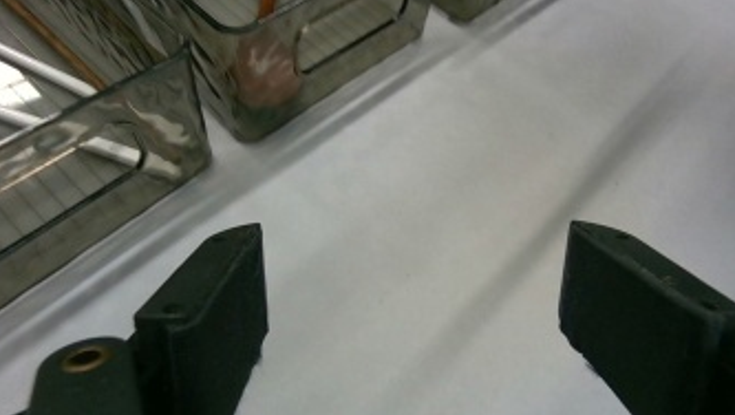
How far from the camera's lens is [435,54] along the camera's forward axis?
31.6cm

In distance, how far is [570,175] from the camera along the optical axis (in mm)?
278

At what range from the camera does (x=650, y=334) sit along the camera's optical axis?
75mm

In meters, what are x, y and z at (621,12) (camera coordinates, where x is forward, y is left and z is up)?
(0.367, -0.196, 0.150)

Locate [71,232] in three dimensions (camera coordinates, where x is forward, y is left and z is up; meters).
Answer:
(0.202, 0.124, -0.011)

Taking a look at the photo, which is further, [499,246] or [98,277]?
[499,246]

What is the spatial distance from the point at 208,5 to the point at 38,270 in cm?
19.3

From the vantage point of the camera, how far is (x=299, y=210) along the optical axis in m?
0.244

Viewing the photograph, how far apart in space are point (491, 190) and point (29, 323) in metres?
0.227

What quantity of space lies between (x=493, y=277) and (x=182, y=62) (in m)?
0.170

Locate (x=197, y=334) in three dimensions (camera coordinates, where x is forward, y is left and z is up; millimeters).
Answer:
(68, 24, -18)

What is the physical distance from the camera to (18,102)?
10.03 inches

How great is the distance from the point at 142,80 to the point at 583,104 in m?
0.259

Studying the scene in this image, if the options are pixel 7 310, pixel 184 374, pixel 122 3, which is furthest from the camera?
pixel 122 3

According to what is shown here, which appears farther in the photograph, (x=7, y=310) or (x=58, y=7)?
(x=58, y=7)

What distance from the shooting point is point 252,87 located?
8.88 inches

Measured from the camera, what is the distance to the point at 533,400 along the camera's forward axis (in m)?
0.208

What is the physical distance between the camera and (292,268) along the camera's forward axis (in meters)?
0.228

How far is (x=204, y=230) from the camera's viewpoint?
0.232 metres

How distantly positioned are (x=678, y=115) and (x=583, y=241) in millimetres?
287

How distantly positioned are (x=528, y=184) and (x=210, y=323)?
0.760 ft

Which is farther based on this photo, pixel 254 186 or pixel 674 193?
pixel 674 193

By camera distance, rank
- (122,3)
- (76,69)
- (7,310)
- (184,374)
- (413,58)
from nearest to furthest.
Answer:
(184,374)
(7,310)
(122,3)
(76,69)
(413,58)
